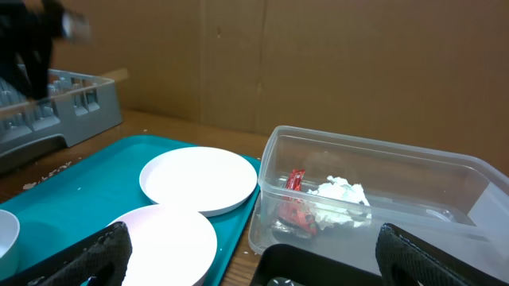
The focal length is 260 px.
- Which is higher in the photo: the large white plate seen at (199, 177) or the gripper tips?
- the large white plate seen at (199, 177)
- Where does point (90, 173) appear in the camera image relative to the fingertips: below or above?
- above
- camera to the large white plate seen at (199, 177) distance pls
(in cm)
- 43.8 centimeters
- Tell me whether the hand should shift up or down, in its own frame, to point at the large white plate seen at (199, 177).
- down
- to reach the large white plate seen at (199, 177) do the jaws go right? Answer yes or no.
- no
